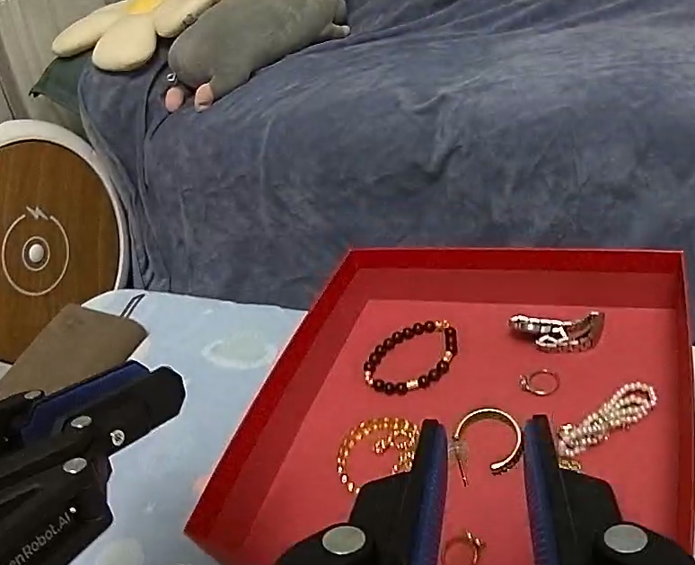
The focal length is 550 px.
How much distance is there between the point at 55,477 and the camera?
120mm

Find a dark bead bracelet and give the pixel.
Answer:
(411, 359)

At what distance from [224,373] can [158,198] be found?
81.5 cm

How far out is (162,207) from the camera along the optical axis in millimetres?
1145

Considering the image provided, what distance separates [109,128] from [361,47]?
0.581 meters

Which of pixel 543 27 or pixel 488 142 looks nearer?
pixel 488 142

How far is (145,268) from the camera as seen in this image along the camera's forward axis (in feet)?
4.084

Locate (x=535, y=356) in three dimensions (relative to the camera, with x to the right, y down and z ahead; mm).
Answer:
(120, 48, 340)

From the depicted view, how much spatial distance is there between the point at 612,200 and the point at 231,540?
24.20 inches

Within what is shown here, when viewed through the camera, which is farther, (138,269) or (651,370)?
(138,269)

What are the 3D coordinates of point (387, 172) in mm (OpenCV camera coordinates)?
(58, -169, 836)

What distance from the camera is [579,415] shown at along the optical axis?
29.3 cm

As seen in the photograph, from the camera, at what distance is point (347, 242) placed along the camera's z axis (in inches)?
36.96

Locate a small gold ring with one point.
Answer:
[465,552]

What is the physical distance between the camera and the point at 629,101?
2.034 ft

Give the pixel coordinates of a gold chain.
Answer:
(380, 445)

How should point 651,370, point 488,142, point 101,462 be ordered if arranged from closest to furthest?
point 101,462 → point 651,370 → point 488,142

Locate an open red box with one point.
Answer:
(268,427)

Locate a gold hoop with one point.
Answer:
[492, 440]

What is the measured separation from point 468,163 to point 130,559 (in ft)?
2.133

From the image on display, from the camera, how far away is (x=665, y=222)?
626 millimetres

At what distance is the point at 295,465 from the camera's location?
1.097 ft
